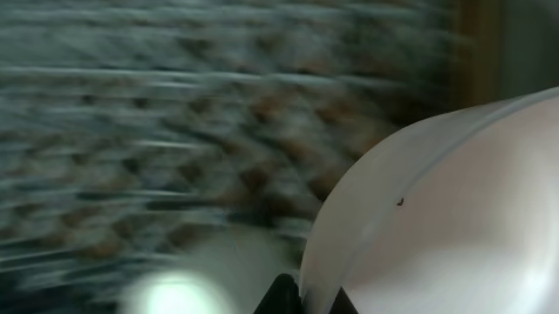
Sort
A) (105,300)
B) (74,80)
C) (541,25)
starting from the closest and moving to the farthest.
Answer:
(541,25) → (105,300) → (74,80)

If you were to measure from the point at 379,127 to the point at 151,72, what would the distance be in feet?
0.609

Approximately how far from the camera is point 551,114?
0.359 feet

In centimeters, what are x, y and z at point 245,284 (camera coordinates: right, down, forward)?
(-2.2, 8.4, 25.2)

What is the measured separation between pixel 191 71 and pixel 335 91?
11.5cm

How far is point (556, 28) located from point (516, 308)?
210 mm

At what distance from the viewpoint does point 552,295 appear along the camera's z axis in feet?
0.436

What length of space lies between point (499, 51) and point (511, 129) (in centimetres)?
17.0

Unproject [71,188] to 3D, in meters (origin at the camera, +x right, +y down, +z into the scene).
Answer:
(-0.170, 0.026, 0.321)

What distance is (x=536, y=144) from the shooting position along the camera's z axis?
11.9 centimetres

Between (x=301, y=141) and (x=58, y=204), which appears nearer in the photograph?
(x=301, y=141)

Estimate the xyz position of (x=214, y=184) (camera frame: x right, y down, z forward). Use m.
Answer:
(-0.048, 0.020, 0.291)

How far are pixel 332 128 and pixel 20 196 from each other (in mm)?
268

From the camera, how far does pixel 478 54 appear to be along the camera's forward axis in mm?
257

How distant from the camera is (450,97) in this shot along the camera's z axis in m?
0.257

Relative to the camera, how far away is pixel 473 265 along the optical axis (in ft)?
0.437

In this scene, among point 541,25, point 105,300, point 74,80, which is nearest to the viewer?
point 541,25

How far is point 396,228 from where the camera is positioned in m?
0.126

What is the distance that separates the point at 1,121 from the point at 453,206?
0.374 m

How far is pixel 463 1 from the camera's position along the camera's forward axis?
0.262 metres

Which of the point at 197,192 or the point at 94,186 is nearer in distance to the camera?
the point at 197,192

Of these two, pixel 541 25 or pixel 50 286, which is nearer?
pixel 541 25

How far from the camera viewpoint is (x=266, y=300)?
0.257 ft
